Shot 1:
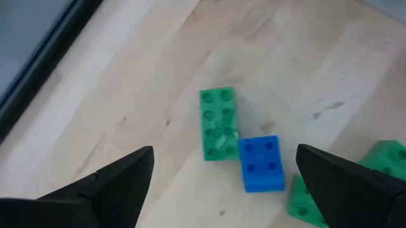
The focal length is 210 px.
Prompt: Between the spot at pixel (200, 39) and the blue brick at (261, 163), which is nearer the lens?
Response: the blue brick at (261, 163)

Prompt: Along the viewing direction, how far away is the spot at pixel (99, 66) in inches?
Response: 9.6 inches

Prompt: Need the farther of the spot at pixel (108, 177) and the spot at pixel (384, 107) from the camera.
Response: the spot at pixel (384, 107)

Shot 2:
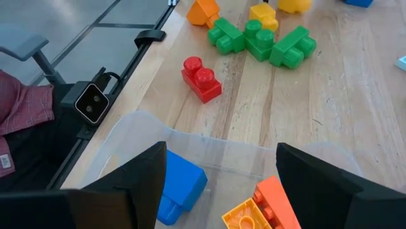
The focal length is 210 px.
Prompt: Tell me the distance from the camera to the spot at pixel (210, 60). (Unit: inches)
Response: 13.3 inches

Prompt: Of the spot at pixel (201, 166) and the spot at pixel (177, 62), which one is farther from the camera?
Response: the spot at pixel (177, 62)

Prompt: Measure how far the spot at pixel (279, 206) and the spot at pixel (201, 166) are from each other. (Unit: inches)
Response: 3.8 inches

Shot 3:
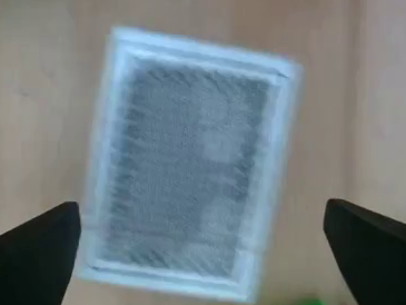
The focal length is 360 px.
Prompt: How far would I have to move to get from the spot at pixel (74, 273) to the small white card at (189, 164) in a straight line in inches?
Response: 2.6 inches

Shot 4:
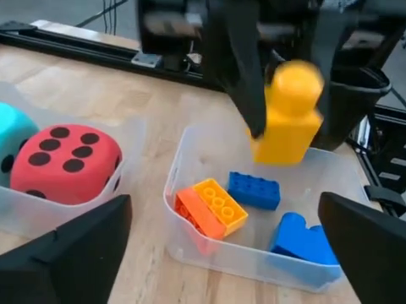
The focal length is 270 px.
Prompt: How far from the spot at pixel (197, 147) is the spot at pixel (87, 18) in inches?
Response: 141.8 inches

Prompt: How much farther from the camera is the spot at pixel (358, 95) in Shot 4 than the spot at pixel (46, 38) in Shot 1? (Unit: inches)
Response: 4.0 inches

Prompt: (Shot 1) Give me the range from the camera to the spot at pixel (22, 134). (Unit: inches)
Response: 10.1 inches

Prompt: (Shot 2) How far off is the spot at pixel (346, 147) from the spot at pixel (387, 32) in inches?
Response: 8.9 inches

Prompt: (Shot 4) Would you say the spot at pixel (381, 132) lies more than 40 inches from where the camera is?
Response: no

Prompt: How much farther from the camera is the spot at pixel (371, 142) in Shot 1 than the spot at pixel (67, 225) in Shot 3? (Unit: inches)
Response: 2.9 inches

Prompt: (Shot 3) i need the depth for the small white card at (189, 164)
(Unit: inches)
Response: 5.9 inches

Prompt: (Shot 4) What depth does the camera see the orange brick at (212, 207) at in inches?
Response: 11.4 inches

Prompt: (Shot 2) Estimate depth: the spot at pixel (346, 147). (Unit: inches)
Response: 8.8 inches

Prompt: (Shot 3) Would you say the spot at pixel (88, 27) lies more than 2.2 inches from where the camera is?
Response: yes

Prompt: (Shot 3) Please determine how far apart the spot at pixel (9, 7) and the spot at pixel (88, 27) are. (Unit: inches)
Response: 1.2 inches

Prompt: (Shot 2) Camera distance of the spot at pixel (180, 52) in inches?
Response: 14.3 inches

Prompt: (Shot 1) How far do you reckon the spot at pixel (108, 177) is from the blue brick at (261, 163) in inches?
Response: 4.8 inches

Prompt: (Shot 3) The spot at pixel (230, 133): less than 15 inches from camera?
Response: yes

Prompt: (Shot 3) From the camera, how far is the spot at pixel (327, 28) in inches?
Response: 6.0 inches

